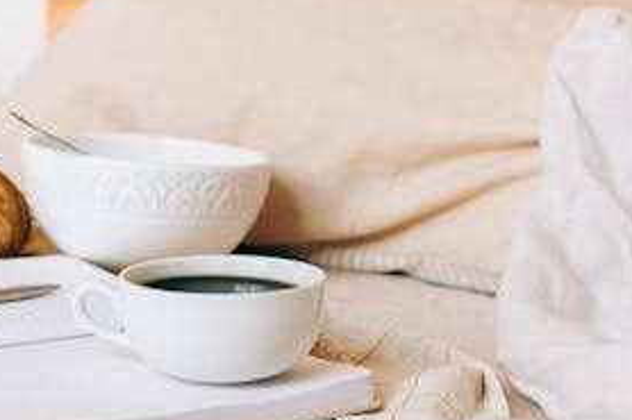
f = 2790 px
the white coffee cup end-to-end length (m): 0.13
length (the white ceramic bowl) (m): 0.15
the white notebook distance from viewpoint (m): 1.49
